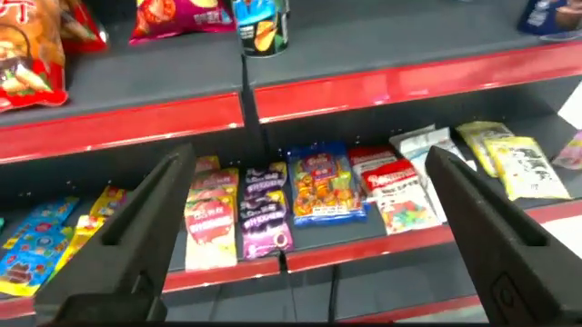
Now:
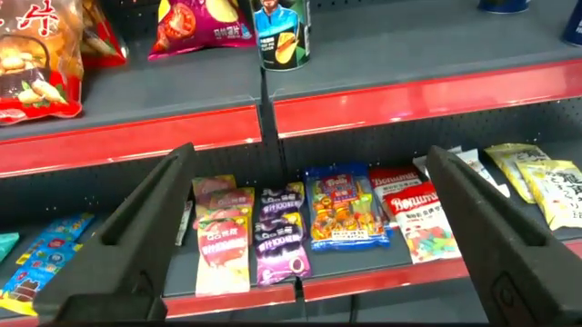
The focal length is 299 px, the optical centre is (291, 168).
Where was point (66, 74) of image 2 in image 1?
[48, 62]
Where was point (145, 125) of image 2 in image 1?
[132, 113]
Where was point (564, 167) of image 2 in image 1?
[525, 143]
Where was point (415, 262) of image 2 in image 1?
[389, 233]
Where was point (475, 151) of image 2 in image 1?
[446, 129]
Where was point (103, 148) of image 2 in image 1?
[90, 136]
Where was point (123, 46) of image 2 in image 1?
[102, 31]
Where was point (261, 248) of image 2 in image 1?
[246, 225]
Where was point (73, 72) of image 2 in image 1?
[54, 59]
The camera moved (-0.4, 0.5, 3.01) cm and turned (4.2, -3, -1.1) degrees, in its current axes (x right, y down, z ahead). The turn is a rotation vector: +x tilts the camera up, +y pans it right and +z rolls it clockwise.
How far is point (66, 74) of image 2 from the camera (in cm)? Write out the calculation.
In image 1: (48, 62)
Lens distortion: small
With the camera's turn undone = (48, 62) rotated by (-4.2, 3, 1.1) degrees = (80, 85)
Disparity in x = 80 - 66 = 14 px
Pixels from centre = 80 - 291 = -211 px
Depth = (focal length · move right - pixels from centre · move ahead) / disparity = (299 · (-0.4) - (-211) · 3.01) / 14 = (-119.6 - (-635.11)) / 14 = 515.51 / 14 = 36.8 cm
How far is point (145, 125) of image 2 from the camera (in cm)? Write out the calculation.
In image 1: (132, 113)
Lens distortion: small
With the camera's turn undone = (132, 113) rotated by (-4.2, 3, 1.1) degrees = (154, 134)
Disparity in x = 154 - 145 = 9 px, too small to triangulate
Depth ≈ 33.1 cm
